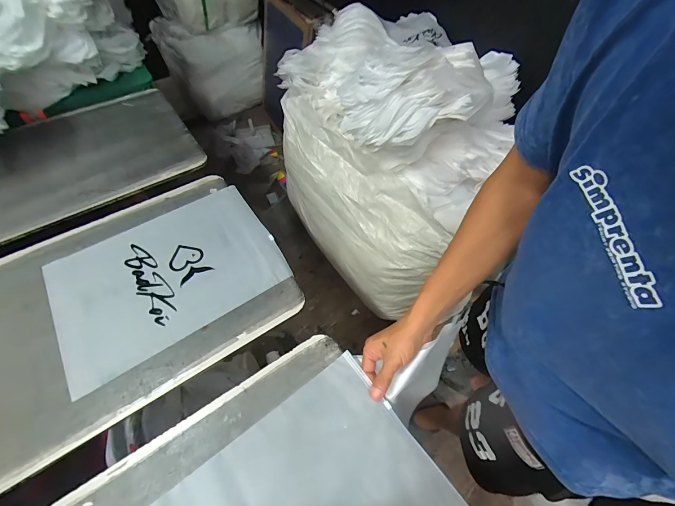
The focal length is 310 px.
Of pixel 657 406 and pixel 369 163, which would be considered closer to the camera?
pixel 657 406

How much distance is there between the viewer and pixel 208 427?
44.0 cm

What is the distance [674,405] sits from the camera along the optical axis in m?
0.194

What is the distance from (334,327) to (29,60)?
1256 mm

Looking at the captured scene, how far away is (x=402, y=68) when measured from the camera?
804 mm

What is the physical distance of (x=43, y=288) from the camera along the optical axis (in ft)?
1.837

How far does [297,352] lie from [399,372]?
16.1cm

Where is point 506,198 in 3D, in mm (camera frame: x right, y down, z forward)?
(213, -69, 395)

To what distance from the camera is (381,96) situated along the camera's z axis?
833 millimetres

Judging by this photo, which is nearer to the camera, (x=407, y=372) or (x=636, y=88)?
(x=636, y=88)

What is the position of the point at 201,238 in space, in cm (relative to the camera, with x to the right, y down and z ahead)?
(-27.4, -2.9, 63.1)

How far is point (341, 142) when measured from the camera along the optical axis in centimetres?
99.1

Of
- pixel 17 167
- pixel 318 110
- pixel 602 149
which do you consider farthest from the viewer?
pixel 318 110

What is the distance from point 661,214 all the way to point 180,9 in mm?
2733

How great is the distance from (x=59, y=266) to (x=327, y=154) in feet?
2.530

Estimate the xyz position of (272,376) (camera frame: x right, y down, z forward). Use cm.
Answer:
(-9.9, 18.9, 48.0)

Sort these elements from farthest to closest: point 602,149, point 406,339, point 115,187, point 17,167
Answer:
point 17,167 > point 115,187 > point 406,339 > point 602,149

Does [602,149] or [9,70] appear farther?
[9,70]

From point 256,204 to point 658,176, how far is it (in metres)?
1.654

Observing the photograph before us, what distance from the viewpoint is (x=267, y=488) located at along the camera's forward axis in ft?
1.316

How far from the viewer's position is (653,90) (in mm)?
186

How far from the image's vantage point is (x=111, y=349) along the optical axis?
498 mm

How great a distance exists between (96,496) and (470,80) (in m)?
1.097
